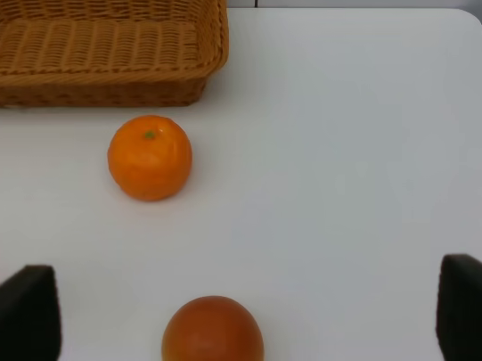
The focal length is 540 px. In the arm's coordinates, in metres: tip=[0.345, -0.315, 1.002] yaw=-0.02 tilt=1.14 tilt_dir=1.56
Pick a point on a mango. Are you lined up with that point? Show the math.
Mango: pixel (214, 331)
Where the gripper would land, going straight down: below the image
Error right in the image ≈ -0.008 m
Error up in the image ≈ 0.081 m
Image right, in the arm's axes = (cos(yaw), sin(yaw)) = (cos(-0.02), sin(-0.02)) = (1.000, -0.020)
Image up, in the arm's axes = (-sin(yaw), cos(yaw)) = (0.020, 1.000)
Move = error right × image right + error up × image up = -0.008 × (1.000, -0.020) + 0.081 × (0.020, 1.000) = (-0.006, 0.081) m
Target = tip + move = (0.345, -0.315) + (-0.006, 0.081) = (0.339, -0.234) m
Length of the move = √((-0.006)² + 0.081²) = 0.081 m
Lined up (within 0.02 m)? 0.081 ≥ 0.02, so no
